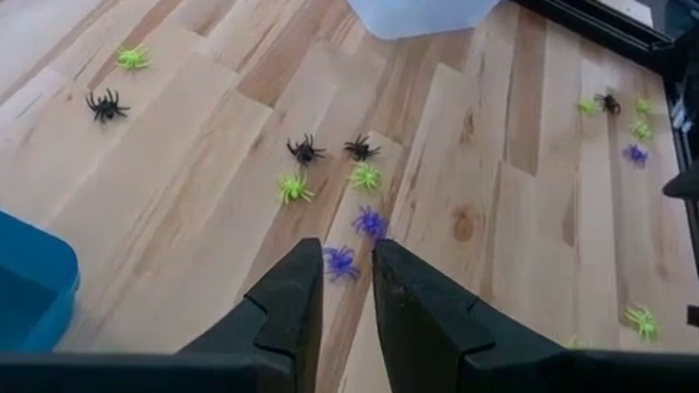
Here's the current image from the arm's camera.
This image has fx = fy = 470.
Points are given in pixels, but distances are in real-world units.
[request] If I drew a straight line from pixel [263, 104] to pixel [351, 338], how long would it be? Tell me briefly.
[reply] Just about 8.5 in.
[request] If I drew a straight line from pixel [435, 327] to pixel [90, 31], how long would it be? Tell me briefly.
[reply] Just about 17.2 in.
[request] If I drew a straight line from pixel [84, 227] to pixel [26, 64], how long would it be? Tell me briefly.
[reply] Just about 6.2 in.
